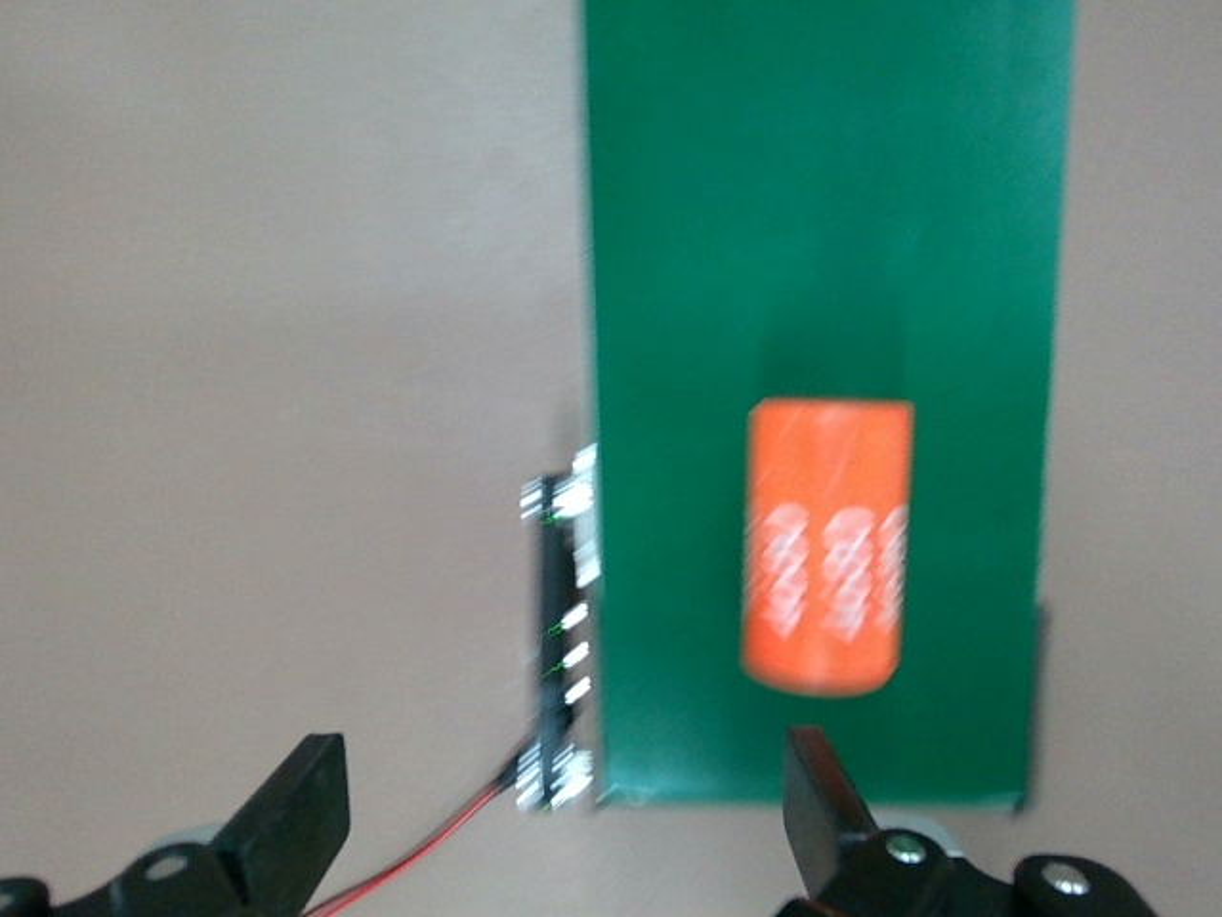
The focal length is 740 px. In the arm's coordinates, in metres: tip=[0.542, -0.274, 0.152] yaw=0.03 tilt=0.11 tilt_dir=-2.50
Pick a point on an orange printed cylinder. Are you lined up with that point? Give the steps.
Orange printed cylinder: at (825, 568)
Spot straight below the gripper: (610, 608)
Error right in the picture ≈ 0.065 m
Error up in the picture ≈ 0.025 m
Picture right, in the arm's axes = (cos(yaw), sin(yaw)) = (cos(0.03), sin(0.03)) = (1.000, 0.030)
Picture up, in the arm's axes = (-sin(yaw), cos(yaw)) = (-0.030, 1.000)
Move = error right · picture right + error up · picture up = 0.065 · (1.000, 0.030) + 0.025 · (-0.030, 1.000) = (0.064, 0.027) m
New position = tip + move = (0.542, -0.274) + (0.064, 0.027) = (0.606, -0.247) m
Length of the move = √(0.064² + 0.027²) = 0.069 m
Lined up (within 0.02 m)? 0.069 ≥ 0.02, so no
